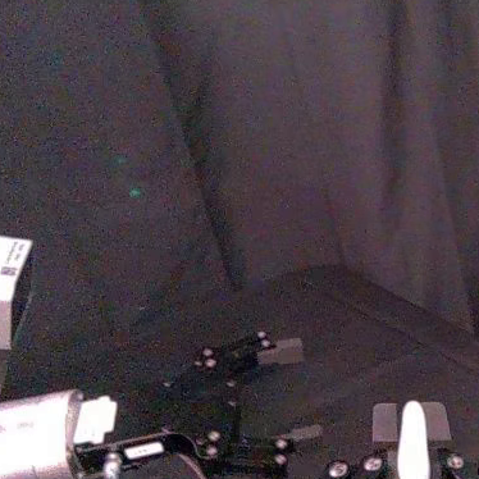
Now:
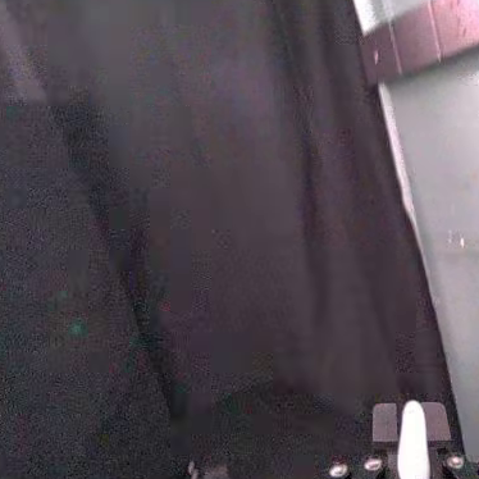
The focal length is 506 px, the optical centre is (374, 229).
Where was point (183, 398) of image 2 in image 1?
[242, 271]
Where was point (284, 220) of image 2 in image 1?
[360, 90]
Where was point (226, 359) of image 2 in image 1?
[287, 236]
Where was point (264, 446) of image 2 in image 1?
[326, 327]
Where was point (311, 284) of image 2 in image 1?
[383, 165]
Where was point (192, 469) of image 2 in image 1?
[262, 337]
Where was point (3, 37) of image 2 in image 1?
out of view
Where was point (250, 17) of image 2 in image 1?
out of view
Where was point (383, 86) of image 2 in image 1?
out of view
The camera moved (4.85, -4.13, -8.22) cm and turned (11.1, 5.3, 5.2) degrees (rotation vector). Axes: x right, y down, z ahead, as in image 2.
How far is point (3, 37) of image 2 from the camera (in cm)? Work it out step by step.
Match in image 1: out of view, so can't triangulate
Depth by eye: about 68.9 cm
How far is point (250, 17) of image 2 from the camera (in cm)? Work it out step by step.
Match in image 1: out of view, so can't triangulate
Depth by eye: about 83.8 cm
